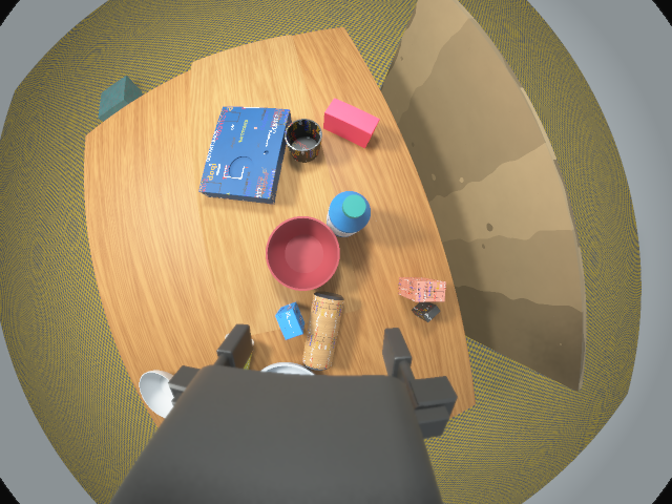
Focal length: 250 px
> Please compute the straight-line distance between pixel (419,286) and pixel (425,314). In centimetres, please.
6.8 centimetres
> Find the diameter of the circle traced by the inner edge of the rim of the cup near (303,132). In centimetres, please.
5.9 centimetres
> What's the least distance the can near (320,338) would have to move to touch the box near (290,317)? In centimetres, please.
0.6 centimetres
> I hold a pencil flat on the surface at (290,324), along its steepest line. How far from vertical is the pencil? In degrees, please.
90 degrees
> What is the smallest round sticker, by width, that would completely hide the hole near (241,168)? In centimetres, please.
4.7 centimetres
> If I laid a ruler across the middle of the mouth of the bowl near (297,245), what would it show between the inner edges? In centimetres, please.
11.0 centimetres
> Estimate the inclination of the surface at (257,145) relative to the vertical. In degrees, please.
90 degrees
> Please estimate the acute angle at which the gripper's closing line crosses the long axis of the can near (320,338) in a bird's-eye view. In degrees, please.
80 degrees
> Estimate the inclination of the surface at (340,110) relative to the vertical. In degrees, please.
90 degrees
